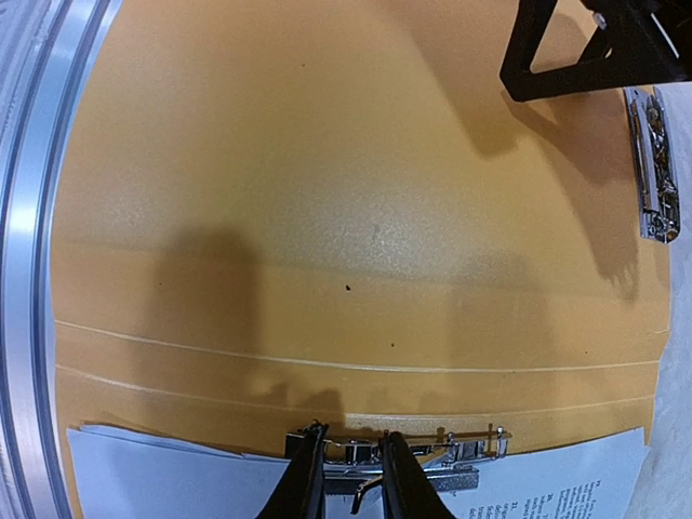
[request] How far off is the clip located at (x=460, y=446) from whoever took this picture? No need to be exact. Don't use digits.
[reply] Fourteen centimetres.
[request] Camera distance of pixel (x=661, y=300)? No need to be exact. Don't use digits.
[reply] Sixteen centimetres.
[request] Is the gap between the camera and pixel (x=573, y=423) smaller than 6.8 centimetres?
[reply] No.
[request] the camera and pixel (x=477, y=208) more than 6 centimetres apart?
[reply] Yes.
